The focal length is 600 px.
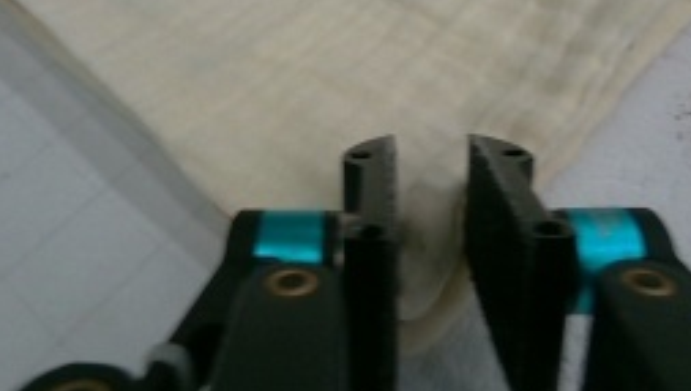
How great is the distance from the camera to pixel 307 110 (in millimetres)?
126

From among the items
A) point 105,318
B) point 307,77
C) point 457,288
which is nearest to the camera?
point 457,288

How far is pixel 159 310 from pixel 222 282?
45 millimetres

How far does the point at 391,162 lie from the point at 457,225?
0.050ft

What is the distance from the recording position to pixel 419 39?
0.444ft

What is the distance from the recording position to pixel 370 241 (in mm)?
71

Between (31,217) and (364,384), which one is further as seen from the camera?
(31,217)

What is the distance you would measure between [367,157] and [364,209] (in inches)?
0.62

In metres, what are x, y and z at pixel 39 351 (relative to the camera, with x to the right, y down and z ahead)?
(-0.055, 0.028, 0.111)

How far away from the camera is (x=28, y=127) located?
0.136 metres

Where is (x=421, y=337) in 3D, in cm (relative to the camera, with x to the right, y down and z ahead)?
(1.2, 2.3, 9.7)

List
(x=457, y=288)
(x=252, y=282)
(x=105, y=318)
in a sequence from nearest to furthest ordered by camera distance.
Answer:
1. (x=252, y=282)
2. (x=457, y=288)
3. (x=105, y=318)

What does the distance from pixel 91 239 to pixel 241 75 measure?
0.154 feet

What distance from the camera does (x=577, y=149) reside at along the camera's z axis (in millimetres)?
122

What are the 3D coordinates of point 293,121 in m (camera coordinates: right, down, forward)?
(-0.011, -0.015, 0.123)

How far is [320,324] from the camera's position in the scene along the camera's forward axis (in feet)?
0.201

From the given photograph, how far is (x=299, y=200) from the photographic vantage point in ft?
0.332

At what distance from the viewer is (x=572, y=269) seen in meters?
0.071

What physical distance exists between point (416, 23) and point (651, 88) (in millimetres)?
55

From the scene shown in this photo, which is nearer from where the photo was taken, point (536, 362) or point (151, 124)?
point (536, 362)

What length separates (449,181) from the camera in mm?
98

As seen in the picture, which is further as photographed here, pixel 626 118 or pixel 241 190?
pixel 626 118

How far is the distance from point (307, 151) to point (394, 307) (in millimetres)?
40
